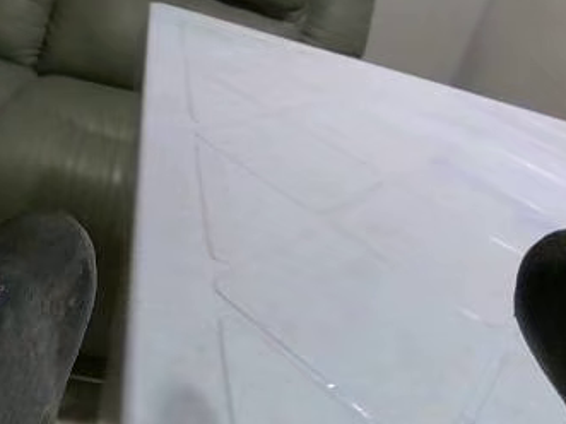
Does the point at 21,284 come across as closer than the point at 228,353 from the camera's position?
Yes

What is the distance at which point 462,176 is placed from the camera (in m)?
0.540

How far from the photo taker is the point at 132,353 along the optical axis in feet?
0.731

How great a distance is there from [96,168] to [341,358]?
74.1cm

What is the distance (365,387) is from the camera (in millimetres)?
252

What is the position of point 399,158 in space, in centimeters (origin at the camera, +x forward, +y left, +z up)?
(52.7, -8.8, 4.1)

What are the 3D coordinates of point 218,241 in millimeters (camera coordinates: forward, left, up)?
(312, 29, -13)

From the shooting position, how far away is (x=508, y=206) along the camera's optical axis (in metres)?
0.511

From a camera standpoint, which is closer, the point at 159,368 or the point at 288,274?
the point at 159,368

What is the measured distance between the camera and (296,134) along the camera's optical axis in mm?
500

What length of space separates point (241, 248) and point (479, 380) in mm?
114

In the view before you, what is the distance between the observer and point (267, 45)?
0.722 meters

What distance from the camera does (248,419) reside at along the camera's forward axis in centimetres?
21.5

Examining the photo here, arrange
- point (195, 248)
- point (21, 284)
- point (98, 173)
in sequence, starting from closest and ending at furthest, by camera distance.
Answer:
point (21, 284) → point (195, 248) → point (98, 173)

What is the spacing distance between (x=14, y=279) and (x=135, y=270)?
19.5 cm

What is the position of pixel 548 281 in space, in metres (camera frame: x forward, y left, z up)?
(0.097, -0.037, -0.010)

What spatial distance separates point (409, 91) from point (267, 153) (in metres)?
0.354

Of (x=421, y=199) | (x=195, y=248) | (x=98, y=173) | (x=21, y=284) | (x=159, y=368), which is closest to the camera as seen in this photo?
(x=21, y=284)

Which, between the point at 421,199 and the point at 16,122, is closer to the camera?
the point at 421,199

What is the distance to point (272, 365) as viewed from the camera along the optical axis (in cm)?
24.5

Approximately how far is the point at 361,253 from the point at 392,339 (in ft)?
0.239

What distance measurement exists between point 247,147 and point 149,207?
0.436 feet

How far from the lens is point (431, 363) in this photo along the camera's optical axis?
0.925ft
